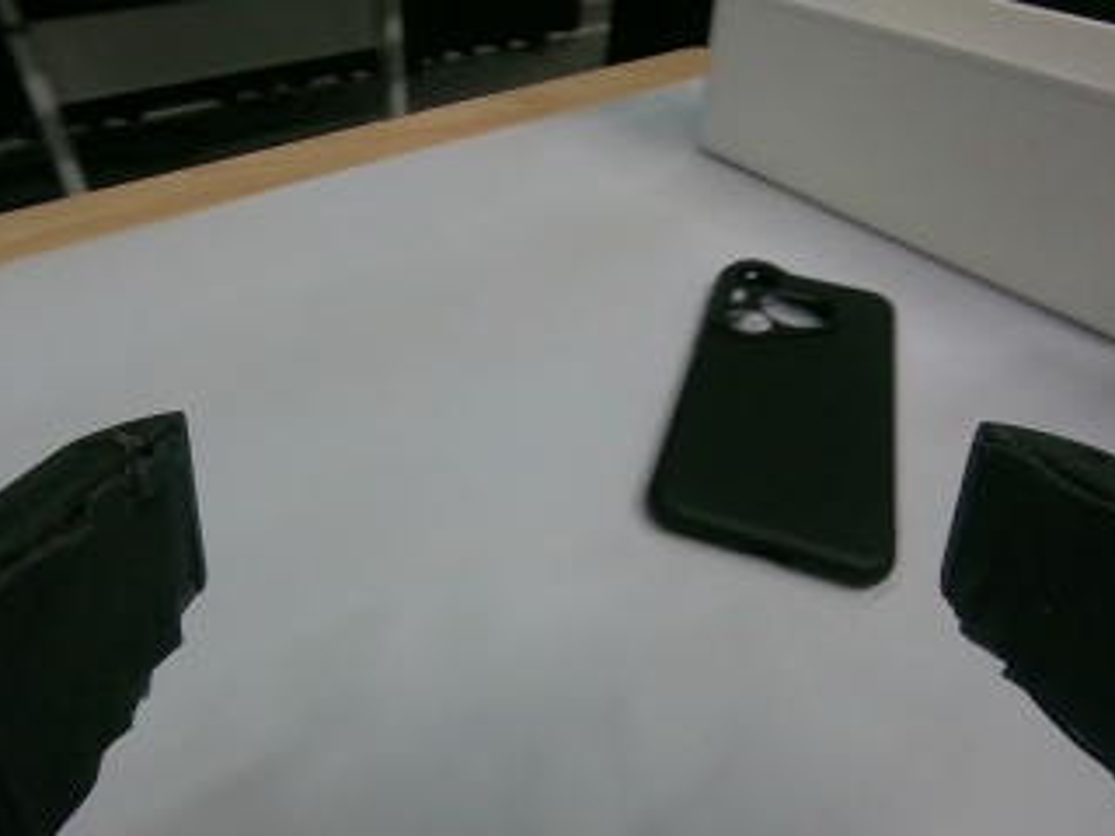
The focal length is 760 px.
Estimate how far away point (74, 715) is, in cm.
6.6
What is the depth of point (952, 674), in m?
0.210
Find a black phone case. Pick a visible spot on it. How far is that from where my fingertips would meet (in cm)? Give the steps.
Where the fingertips would meet: at (566, 469), depth ~ 11.4 cm
Black phone case: at (775, 465), depth ~ 25.3 cm
Forward = object depth - fingertip depth = 25.3 - 11.4 = 13.9 cm
Right of the fingertips ~ 8.2 cm
Down from the fingertips ~ 0.8 cm
Straight-line distance = sqrt(forward**2 + right**2 + down**2) = sqrt(13.9**2 + 8.2**2 + 0.8**2) = 16.2 cm
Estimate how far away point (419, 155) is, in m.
0.450
